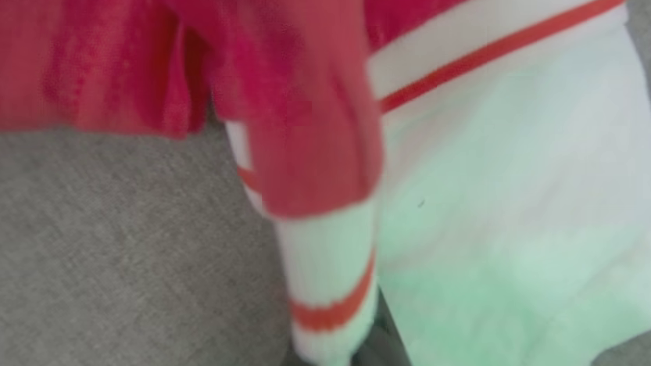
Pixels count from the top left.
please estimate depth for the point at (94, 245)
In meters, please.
0.092

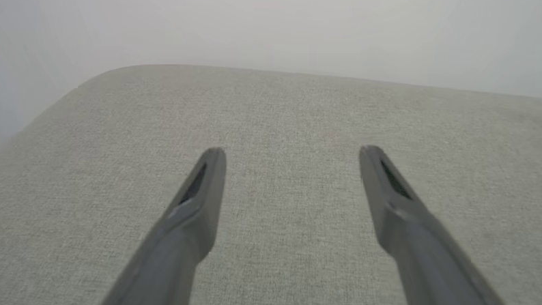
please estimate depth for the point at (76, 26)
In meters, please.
0.583

